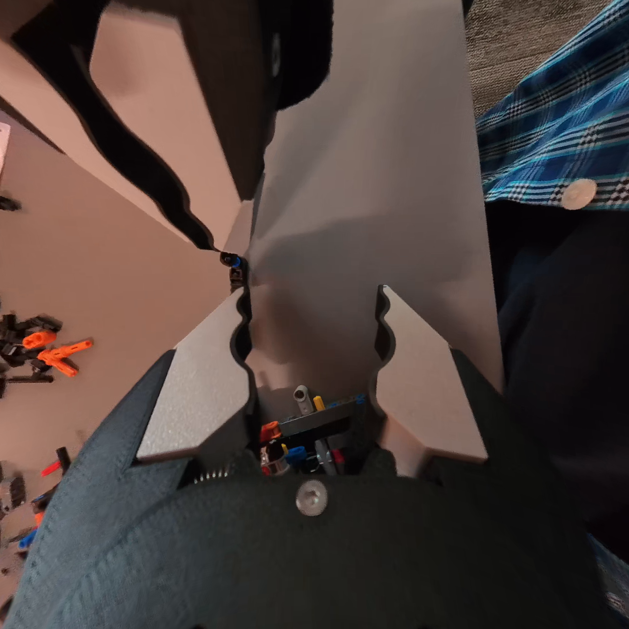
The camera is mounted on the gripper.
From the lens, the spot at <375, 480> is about 5.2 centimetres away.
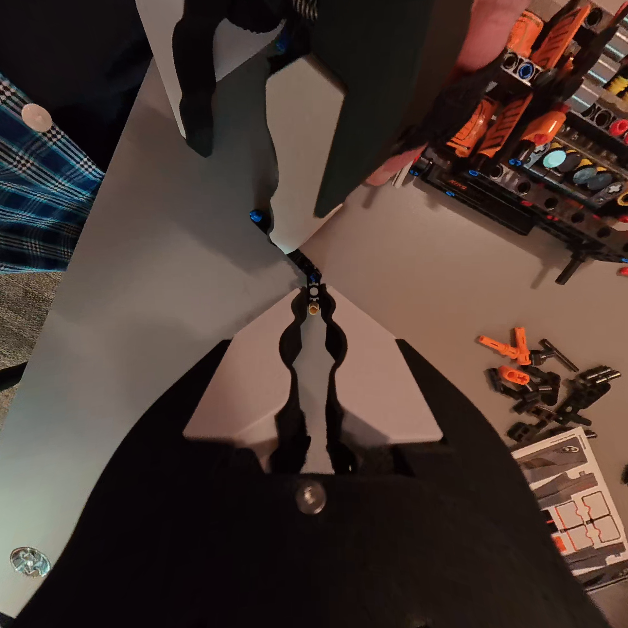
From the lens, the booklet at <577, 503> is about 19.2 centimetres away.
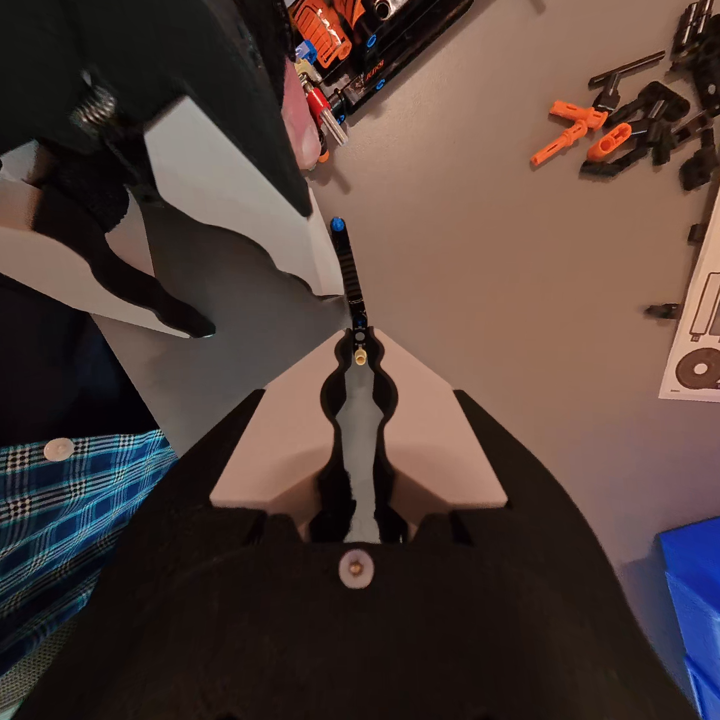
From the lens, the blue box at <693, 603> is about 15.1 centimetres away.
